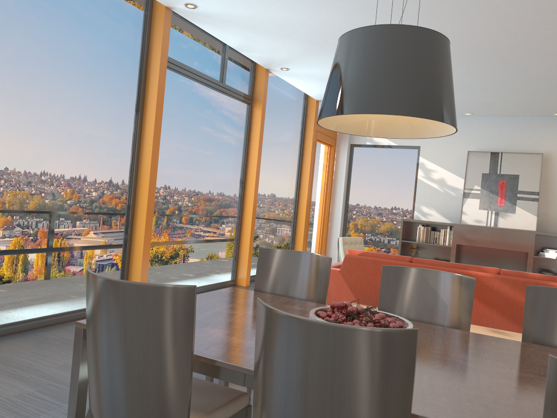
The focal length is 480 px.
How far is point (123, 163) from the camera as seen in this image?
4.87 metres

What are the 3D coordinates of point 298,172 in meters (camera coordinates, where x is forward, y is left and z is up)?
(8.71, -0.36, 0.59)

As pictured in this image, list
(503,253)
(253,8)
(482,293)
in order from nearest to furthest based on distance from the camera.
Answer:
(482,293)
(253,8)
(503,253)

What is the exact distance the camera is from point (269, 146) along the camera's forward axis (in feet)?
25.1

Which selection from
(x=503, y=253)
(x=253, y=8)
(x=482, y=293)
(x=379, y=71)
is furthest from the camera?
(x=503, y=253)

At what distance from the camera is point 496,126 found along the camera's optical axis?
867 centimetres

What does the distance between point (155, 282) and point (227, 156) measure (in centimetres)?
202

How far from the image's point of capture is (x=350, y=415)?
122 centimetres

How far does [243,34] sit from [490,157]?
5.25 meters

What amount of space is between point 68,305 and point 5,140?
1578 mm

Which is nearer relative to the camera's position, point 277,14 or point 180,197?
point 277,14

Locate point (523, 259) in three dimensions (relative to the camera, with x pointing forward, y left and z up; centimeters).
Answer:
(781, -396, -89)

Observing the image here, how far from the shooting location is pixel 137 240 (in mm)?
4989

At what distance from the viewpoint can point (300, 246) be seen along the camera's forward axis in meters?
8.71

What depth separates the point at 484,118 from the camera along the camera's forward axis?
876cm

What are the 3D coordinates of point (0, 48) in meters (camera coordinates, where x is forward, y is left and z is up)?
(3.64, 2.10, 1.18)

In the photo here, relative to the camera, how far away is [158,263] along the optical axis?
547 cm

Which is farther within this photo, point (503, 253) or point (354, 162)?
point (354, 162)

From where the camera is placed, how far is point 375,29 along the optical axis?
1.79 meters

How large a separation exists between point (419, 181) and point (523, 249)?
2232 mm

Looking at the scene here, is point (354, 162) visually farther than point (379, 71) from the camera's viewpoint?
Yes

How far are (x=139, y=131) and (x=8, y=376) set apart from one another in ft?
8.82

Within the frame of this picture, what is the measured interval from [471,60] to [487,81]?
982 mm
